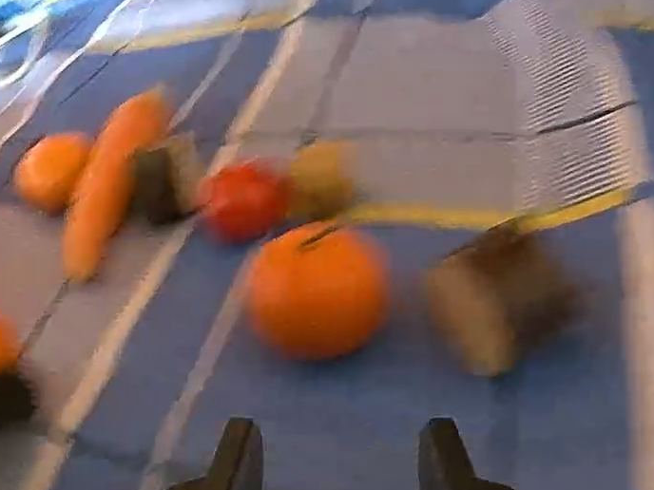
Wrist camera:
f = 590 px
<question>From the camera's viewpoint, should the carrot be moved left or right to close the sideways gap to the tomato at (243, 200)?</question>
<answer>right</answer>
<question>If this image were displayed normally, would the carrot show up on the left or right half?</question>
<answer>left</answer>
